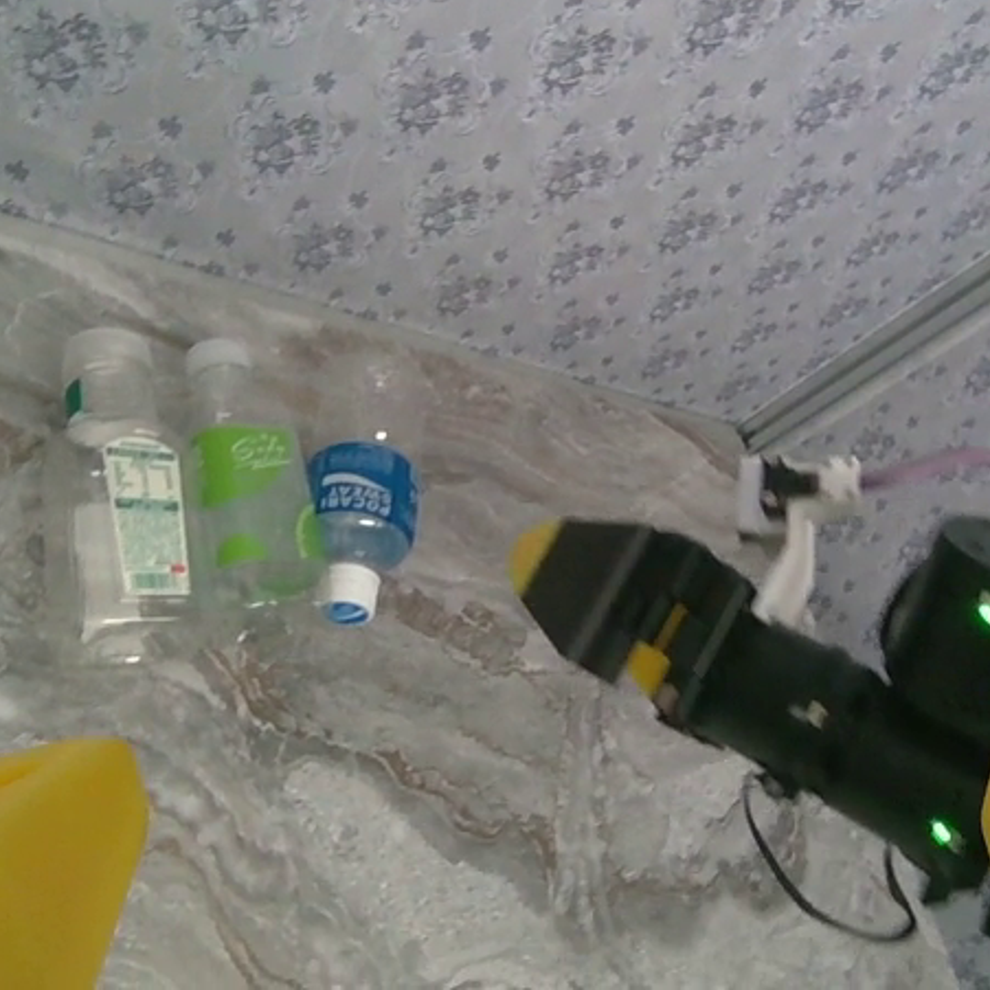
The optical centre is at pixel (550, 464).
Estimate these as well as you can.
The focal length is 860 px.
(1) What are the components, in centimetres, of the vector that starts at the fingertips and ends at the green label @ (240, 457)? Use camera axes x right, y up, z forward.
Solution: (-15.0, 3.8, 32.0)
